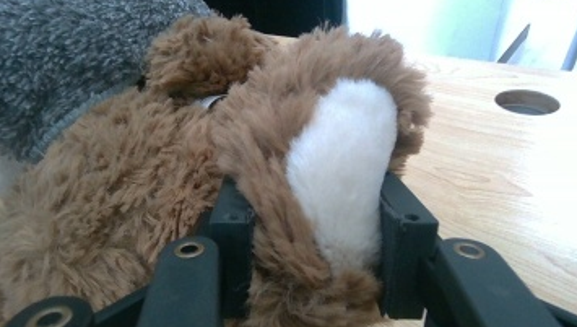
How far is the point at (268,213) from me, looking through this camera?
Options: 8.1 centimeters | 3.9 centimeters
8.1 centimeters

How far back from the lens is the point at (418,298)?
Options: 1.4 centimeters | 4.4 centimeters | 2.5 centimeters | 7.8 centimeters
7.8 centimeters

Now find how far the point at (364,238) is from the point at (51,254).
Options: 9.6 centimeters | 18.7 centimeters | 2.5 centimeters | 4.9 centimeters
9.6 centimeters

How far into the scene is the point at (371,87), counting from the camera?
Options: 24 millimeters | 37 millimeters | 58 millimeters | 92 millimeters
92 millimeters

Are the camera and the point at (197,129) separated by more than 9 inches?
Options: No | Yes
No

